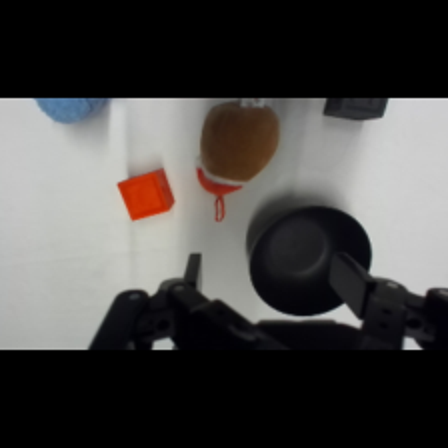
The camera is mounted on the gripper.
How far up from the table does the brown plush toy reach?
Around 8.3 cm
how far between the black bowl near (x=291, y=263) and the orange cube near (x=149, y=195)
Around 25.1 cm
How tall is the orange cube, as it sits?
Around 5.2 cm
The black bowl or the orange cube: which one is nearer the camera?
The orange cube
